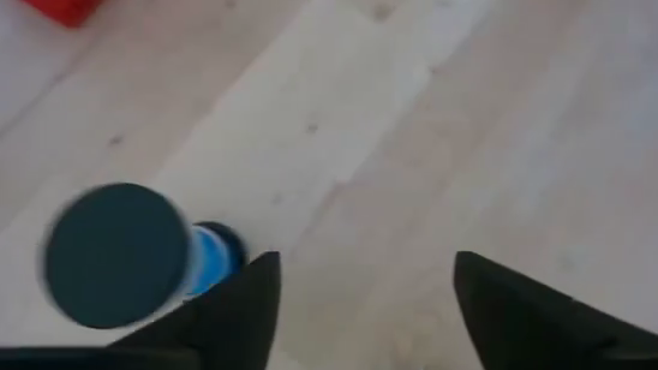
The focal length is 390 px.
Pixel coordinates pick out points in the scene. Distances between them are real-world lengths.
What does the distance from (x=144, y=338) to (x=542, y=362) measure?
2.68 inches

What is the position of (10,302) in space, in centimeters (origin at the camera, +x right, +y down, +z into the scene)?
(-17.1, 6.3, 20.5)

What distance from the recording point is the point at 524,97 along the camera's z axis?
237 mm

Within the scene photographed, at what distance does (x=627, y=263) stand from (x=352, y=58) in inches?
7.75

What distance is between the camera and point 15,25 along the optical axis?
246 millimetres

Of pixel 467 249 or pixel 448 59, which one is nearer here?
pixel 467 249

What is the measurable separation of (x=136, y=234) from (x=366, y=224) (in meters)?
0.13

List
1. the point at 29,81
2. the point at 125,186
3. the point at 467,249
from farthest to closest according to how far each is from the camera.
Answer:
the point at 29,81 → the point at 467,249 → the point at 125,186

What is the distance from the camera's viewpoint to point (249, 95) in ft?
0.77

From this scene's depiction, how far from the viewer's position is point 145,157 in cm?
22.6

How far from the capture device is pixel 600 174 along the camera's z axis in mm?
225

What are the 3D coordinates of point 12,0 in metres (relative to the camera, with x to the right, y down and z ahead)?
(-0.202, -0.118, 0.250)

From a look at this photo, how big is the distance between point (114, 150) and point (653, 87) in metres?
0.33

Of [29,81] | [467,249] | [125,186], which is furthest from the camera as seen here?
[29,81]

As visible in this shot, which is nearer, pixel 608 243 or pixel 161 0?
pixel 608 243

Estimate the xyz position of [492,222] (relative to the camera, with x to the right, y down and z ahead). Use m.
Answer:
(0.092, 0.021, 0.218)

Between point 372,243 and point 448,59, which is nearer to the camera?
point 372,243

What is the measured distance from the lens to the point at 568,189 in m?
0.22

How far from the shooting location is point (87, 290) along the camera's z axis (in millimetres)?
114

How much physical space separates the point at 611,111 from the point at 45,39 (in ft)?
1.16

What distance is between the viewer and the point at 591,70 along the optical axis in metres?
0.24

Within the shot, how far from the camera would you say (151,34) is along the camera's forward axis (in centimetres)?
24.5

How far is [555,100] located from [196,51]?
22.2cm
